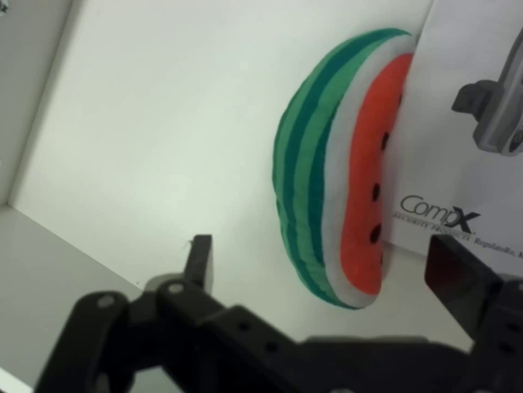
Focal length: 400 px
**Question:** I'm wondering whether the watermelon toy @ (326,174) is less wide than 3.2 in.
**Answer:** Yes

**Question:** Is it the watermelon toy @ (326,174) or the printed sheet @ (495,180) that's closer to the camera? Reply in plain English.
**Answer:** Of the watermelon toy @ (326,174) and the printed sheet @ (495,180), the camera is closer to the watermelon toy.

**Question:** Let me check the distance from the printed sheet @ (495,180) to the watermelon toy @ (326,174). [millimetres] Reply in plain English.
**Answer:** The distance from the printed sheet @ (495,180) to the watermelon toy @ (326,174) is 94 mm.

